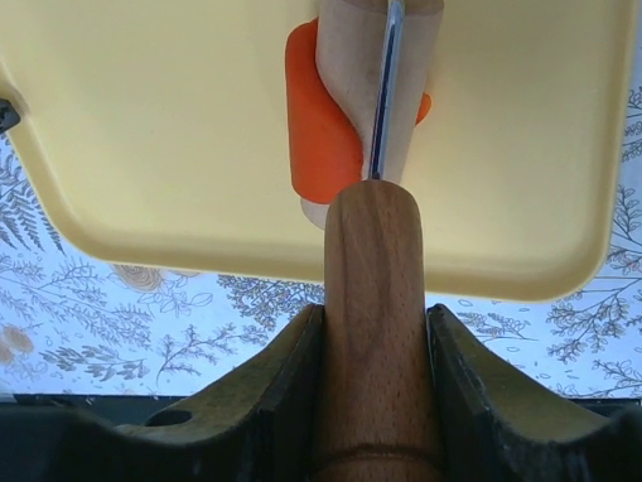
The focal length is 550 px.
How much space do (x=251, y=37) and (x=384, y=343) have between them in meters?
0.170

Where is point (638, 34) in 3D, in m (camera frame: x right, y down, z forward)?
(0.113, -0.073, 0.182)

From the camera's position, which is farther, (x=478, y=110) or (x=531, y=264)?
(x=531, y=264)

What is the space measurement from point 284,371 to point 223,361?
11.42 inches

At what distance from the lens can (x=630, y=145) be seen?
0.202 metres

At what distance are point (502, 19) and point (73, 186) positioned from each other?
25.8 cm

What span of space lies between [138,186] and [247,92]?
0.098 metres

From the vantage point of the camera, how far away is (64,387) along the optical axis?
478mm

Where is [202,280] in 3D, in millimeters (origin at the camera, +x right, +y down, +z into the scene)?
(-71, 24, 339)

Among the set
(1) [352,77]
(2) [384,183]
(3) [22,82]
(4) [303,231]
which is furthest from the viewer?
(3) [22,82]

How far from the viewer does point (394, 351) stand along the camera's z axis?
117mm

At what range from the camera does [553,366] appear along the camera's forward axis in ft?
0.893

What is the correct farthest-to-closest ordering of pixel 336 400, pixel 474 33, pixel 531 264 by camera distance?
pixel 531 264
pixel 474 33
pixel 336 400

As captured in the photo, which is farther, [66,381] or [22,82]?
[66,381]

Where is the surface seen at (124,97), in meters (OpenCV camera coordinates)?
(-0.097, -0.072, 0.286)

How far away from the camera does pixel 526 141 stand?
0.216 m

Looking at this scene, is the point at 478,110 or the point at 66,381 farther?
the point at 66,381

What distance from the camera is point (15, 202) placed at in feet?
1.208

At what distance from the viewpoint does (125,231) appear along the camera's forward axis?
1.116 feet

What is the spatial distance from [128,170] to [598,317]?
257 millimetres

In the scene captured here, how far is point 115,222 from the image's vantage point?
13.40 inches

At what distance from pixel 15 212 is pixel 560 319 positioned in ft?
1.113

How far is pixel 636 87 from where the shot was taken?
0.627 feet
